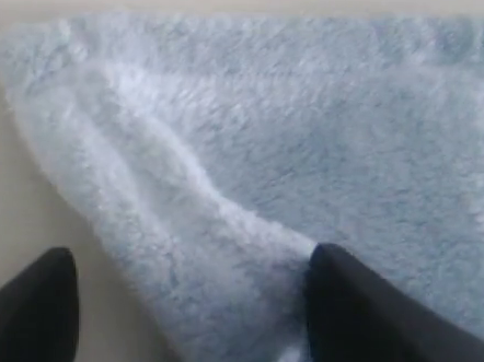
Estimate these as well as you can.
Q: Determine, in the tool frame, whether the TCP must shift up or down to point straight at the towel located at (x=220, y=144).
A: Up.
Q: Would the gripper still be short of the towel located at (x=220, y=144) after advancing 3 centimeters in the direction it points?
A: Yes.
